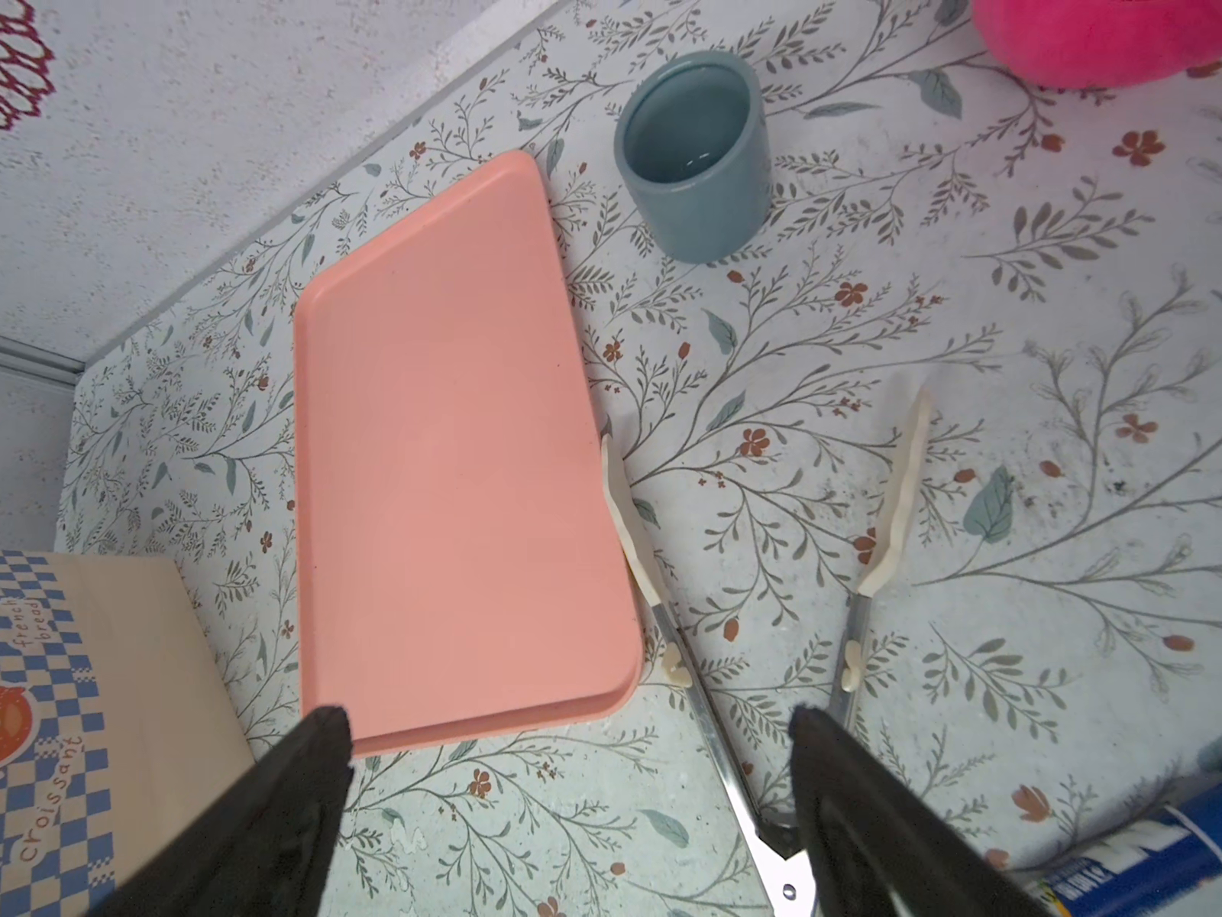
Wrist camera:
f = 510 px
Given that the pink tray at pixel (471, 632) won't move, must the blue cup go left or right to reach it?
left
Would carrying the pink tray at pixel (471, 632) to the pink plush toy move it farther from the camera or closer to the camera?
closer
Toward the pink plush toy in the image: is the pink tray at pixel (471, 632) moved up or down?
up
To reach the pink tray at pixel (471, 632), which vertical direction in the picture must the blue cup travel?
down
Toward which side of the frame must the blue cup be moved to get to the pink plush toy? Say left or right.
right
